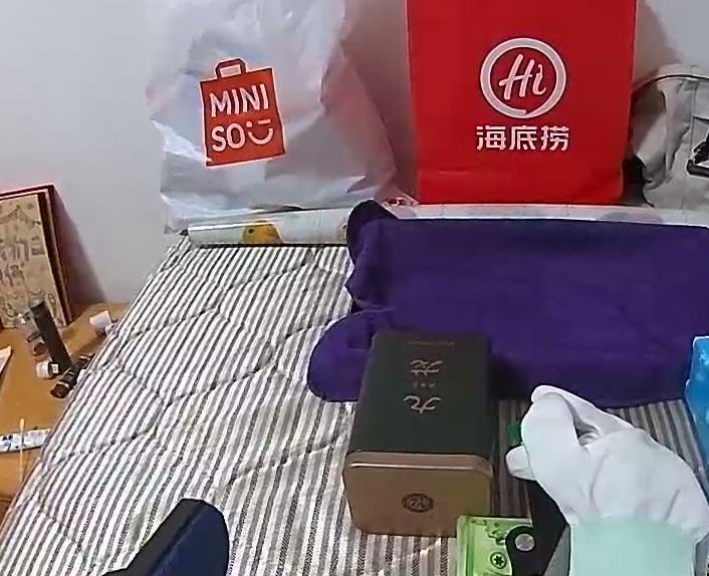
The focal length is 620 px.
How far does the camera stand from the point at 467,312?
1.697 ft

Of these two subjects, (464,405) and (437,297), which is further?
(437,297)

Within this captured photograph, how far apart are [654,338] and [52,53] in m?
0.823

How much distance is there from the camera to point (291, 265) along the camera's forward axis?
2.050ft

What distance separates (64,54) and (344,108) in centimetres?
45.2

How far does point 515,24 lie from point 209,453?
469mm

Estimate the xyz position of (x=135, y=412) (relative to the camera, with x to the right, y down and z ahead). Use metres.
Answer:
(-0.178, 0.095, 0.465)

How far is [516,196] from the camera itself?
645 mm

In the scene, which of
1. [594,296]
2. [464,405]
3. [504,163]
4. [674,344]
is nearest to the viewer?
[464,405]

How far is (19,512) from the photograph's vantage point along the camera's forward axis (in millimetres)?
387

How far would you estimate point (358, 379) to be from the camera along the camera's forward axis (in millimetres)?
440

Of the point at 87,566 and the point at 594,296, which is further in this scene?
the point at 594,296

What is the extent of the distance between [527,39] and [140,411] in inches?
19.09

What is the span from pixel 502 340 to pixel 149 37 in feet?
1.585

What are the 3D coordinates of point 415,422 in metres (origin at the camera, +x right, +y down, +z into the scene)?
(0.033, 0.075, 0.336)

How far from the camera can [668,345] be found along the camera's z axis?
44.5 centimetres

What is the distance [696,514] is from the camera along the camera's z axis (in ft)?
0.881

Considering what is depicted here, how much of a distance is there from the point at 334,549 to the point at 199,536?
0.266 metres

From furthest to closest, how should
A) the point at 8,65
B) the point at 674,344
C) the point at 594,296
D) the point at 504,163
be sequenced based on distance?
the point at 8,65 → the point at 504,163 → the point at 594,296 → the point at 674,344

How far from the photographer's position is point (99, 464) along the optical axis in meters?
0.420

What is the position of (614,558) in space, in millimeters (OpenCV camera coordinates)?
(124, 135, 265)

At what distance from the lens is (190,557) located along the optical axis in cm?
9.7

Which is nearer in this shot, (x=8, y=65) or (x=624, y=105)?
(x=624, y=105)
